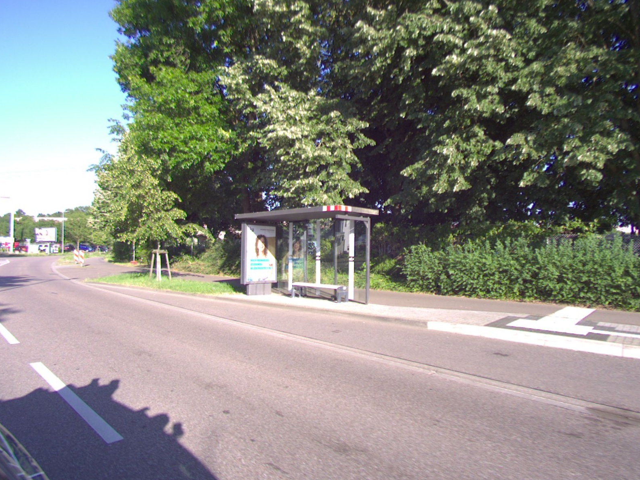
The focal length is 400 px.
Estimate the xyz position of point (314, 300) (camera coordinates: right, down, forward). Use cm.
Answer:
(-15, 176, 1213)

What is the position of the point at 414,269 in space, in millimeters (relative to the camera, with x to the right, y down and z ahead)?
(3048, 932, 13018)

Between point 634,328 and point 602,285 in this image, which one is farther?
point 602,285

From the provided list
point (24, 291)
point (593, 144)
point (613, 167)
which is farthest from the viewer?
point (24, 291)

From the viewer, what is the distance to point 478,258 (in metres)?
11.9

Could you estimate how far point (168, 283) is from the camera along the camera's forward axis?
16513 mm

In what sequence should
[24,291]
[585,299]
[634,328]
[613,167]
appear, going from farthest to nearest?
[24,291] → [613,167] → [585,299] → [634,328]

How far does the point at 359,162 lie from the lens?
43.6 ft

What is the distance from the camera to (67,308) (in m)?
10.7

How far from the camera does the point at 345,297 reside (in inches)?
498

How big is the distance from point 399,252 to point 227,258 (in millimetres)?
9358

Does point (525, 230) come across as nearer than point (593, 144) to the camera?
No

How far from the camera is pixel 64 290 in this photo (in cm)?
1594

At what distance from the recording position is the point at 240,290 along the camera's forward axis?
14190 mm

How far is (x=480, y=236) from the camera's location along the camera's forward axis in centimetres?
1474

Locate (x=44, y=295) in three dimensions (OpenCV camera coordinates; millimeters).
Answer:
(-9327, 1830, 13802)

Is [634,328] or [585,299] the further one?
[585,299]

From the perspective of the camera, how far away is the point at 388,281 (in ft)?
47.0

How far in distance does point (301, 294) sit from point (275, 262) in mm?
1590

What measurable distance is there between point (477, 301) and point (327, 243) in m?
7.89

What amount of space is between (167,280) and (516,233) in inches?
582

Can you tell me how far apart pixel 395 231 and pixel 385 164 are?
4276mm

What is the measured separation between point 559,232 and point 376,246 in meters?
6.46
